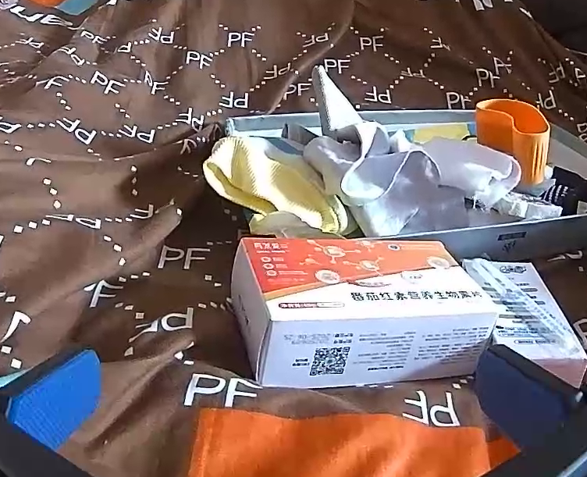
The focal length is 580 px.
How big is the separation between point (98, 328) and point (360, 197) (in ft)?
0.622

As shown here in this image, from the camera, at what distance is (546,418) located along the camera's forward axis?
97mm

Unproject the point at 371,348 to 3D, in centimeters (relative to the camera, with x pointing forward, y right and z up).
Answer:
(28.3, 3.9, -5.4)

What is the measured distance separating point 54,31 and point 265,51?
1.005 ft

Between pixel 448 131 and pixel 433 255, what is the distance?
31.9 cm

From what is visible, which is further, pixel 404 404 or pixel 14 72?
pixel 14 72

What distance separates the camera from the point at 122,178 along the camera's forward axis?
40.0 centimetres

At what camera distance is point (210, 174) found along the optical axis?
1.258ft

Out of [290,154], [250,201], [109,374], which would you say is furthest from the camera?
[290,154]

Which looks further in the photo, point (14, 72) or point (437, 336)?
point (14, 72)

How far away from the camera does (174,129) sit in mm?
549

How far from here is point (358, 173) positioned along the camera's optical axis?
0.392 m

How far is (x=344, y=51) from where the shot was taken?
715 mm

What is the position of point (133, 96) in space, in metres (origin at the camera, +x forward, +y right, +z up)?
(0.558, -0.161, 0.141)

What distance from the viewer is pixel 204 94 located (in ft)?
2.019

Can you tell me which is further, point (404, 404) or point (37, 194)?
point (37, 194)

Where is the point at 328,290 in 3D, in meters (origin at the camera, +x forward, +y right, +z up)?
(0.286, 0.017, -0.026)

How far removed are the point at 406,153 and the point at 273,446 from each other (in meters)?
0.239

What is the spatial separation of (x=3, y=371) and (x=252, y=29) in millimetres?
592

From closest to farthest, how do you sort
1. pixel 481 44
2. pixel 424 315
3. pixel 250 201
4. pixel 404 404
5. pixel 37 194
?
pixel 404 404 < pixel 424 315 < pixel 37 194 < pixel 250 201 < pixel 481 44

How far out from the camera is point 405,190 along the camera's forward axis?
40.3 cm

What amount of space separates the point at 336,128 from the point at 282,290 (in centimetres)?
17.3

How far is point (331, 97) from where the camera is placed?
16.45 inches
